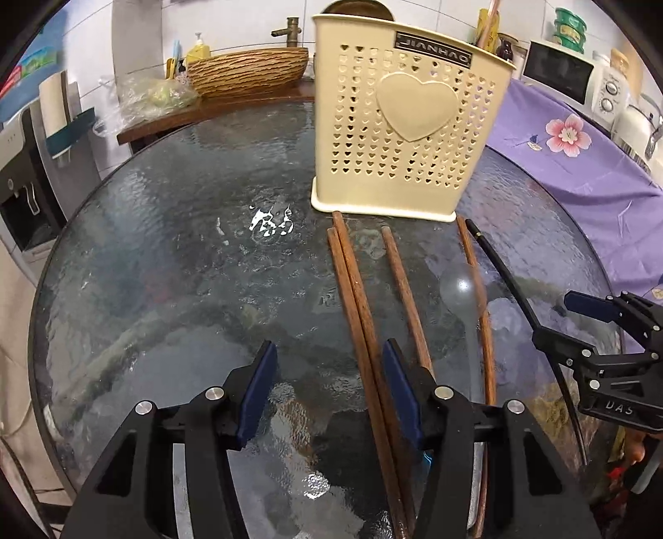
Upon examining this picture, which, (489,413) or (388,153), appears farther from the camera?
(388,153)

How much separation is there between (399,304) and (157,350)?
0.506 ft

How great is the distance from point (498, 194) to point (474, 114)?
190mm

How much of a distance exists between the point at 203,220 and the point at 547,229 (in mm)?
400

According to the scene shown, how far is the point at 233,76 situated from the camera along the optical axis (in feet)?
1.561

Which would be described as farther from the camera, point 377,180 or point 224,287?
point 377,180

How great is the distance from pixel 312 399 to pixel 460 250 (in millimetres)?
164

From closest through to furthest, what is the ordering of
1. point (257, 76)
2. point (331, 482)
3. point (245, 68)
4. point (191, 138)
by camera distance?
point (331, 482) < point (191, 138) < point (245, 68) < point (257, 76)

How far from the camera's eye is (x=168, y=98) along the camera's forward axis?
48.1 centimetres

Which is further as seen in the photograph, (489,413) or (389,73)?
(389,73)

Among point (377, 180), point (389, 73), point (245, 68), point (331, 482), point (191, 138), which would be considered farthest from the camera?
point (245, 68)

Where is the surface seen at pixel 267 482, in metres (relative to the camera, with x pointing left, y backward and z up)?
(0.030, -0.088, -0.095)

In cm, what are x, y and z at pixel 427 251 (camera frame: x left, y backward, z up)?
(-7.5, -18.8, 2.2)

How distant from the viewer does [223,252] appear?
175 mm

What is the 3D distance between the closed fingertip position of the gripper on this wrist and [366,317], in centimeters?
2.8

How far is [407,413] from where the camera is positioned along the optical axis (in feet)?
0.246

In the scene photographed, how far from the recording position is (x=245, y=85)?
513 mm

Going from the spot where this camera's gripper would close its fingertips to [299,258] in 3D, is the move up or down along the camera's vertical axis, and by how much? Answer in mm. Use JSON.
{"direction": "up", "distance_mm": 49}

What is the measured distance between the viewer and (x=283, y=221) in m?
0.200

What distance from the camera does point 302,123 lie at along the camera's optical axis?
1.232ft

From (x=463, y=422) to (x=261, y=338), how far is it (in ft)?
0.363

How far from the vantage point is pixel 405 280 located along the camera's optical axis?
160 millimetres

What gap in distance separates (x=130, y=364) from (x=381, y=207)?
0.221 metres

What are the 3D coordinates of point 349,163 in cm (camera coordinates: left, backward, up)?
(-1.3, -17.4, 8.5)

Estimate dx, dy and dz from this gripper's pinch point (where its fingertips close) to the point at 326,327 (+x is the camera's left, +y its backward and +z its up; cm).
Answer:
(0.3, -1.3, 0.7)

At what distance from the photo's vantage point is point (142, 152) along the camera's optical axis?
0.318m

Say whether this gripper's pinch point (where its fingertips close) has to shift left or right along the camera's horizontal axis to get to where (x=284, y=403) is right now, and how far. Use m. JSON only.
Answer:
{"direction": "left", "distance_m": 0.023}
